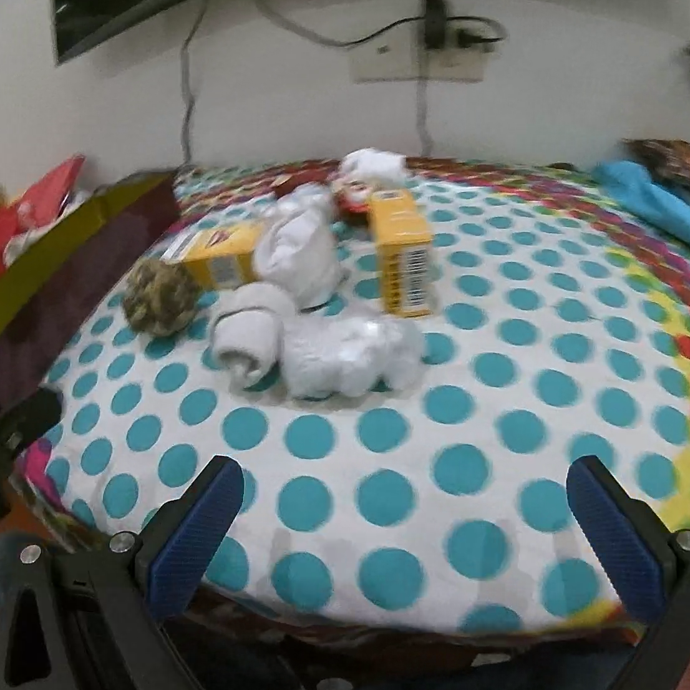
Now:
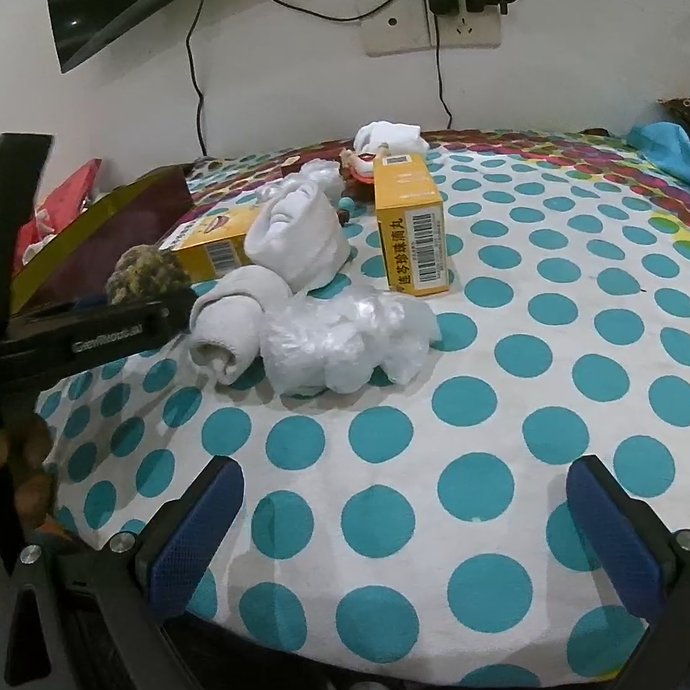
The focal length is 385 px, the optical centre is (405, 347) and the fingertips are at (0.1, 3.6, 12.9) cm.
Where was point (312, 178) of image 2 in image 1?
[308, 203]
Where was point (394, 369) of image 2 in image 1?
[392, 377]
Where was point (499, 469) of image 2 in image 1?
[477, 456]
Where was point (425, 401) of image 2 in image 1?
[417, 404]
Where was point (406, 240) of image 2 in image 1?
[400, 271]
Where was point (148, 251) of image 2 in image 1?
[162, 266]
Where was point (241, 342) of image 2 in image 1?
[264, 351]
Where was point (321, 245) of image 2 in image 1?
[323, 268]
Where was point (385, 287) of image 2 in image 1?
[380, 309]
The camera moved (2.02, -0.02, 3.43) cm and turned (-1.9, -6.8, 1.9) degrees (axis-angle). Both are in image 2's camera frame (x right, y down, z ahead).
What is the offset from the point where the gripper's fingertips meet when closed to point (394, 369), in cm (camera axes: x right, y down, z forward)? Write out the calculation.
Match in image 1: (392, 377)
Lens distortion: small
Corrected for the turn = (392, 377) rotated by (1.9, 6.8, -1.9) degrees = (439, 364)
Parallax in x = 439 − 394 = 45 px
Pixels from centre = 439 − 405 = 34 px
Depth = (focal length × move right − pixels from centre × move ahead) / parallax = (385 × 2.02 − 34 × 3.43) / 45 = (777.7 − 116.62) / 45 = 661.08 / 45 = 14.7 cm
Right of the camera = (x − centre x) × depth / focal length = (394 − 405) × 14.7 / 385 = -0.4 cm
Down from the camera = (y − centre y) × depth / focal length = (369 − 347) × 14.7 / 385 = 0.8 cm
From the fingertips = (right, down, depth) − fingertips = (-0.4, 0.8, 14.7) − (0.1, 3.6, 12.9) = (-0.5, -2.8, 1.8) cm
Would the fingertips close on that exact spot? no
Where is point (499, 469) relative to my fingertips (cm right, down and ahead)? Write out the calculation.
Match in image 1: (477, 456)
Lens distortion: small
Corrected for the turn = (477, 456) rotated by (1.9, 6.8, -1.9) degrees = (528, 442)
Parallax in x = 528 − 499 = 29 px
Pixels from centre = 528 − 405 = 123 px
Depth = (focal length × move right − pixels from centre × move ahead) / parallax = (385 × 2.02 − 123 × 3.43) / 29 = (777.7 − 421.89) / 29 = 355.81 / 29 = 12.3 cm
Right of the camera ≈ 3.2 cm
Down from the camera ≈ 4.1 cm
From the fingertips = (right, down, depth) − fingertips = (3.2, 4.1, 12.3) − (0.1, 3.6, 12.9) = (3.1, 0.5, -0.6) cm
Would the fingertips close on that exact spot? maybe
